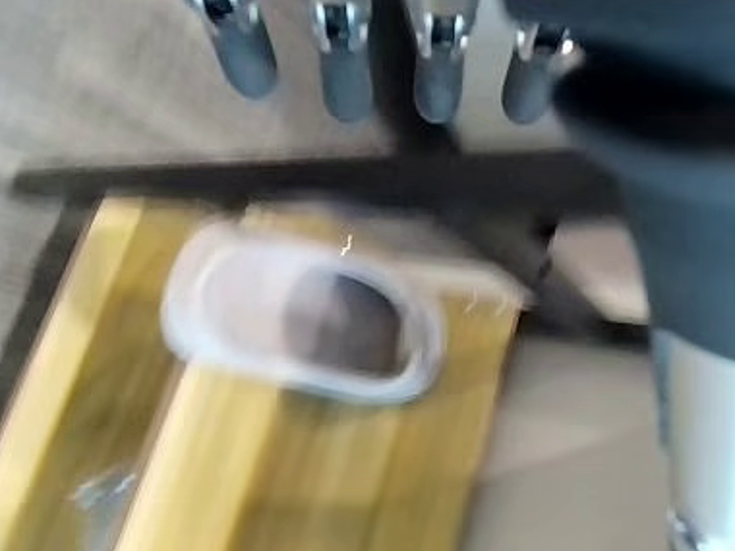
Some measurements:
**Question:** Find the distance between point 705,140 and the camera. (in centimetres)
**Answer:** roughly 6.1 cm

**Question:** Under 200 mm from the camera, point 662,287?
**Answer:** yes

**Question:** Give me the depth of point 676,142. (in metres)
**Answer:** roughly 0.063 m

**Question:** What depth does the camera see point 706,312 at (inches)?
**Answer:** roughly 3.1 in

